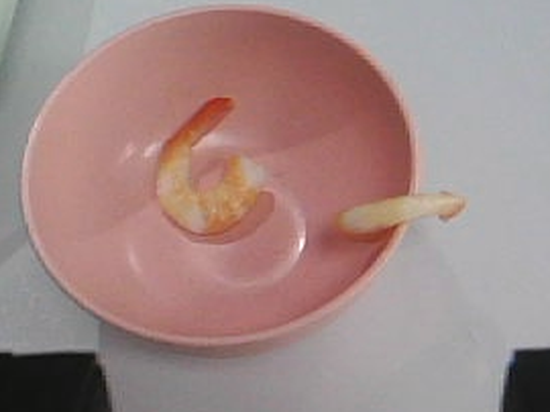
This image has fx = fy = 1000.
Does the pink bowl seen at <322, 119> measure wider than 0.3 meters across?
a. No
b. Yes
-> a.
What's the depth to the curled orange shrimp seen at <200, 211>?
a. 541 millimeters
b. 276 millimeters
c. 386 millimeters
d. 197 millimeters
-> c.
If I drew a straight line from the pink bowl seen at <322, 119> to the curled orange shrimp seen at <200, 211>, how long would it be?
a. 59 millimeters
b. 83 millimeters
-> a.
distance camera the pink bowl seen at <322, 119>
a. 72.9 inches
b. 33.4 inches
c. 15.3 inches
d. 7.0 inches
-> c.
